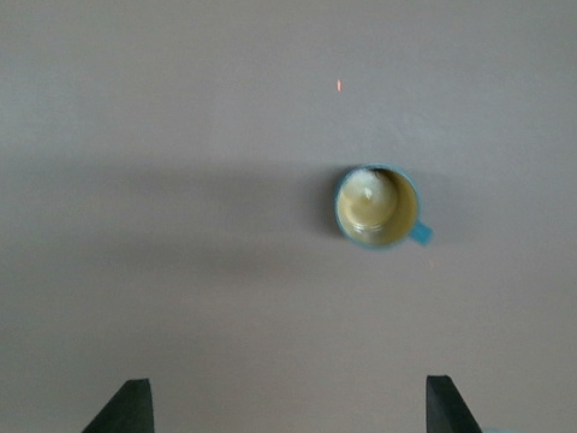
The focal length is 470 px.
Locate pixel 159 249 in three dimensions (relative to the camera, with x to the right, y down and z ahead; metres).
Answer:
(-0.151, 0.039, 0.558)

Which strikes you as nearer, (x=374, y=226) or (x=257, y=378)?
(x=374, y=226)

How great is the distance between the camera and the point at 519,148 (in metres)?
0.517

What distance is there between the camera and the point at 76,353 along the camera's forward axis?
0.580 m

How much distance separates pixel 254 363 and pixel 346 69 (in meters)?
0.364

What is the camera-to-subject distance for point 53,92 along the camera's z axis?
541 mm

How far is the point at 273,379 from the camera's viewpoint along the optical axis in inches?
22.45

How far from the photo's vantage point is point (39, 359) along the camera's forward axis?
0.584 m

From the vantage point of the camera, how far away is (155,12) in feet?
1.716

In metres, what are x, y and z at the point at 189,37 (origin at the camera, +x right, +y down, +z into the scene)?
(-0.110, -0.199, 0.524)

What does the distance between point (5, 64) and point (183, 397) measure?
1.437 feet

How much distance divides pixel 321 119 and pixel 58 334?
1.337 feet

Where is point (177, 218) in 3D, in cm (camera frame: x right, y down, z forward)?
(-12.8, 0.2, 55.2)

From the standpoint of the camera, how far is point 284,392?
572 mm

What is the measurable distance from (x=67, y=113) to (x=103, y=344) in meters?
0.275

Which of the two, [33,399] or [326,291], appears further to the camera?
[33,399]

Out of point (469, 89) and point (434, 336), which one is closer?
point (469, 89)

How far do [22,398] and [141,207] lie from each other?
11.23 inches

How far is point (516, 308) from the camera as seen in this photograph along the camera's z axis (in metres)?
0.541

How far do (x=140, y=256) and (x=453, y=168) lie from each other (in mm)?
381

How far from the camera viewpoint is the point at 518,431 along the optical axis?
56.0 centimetres
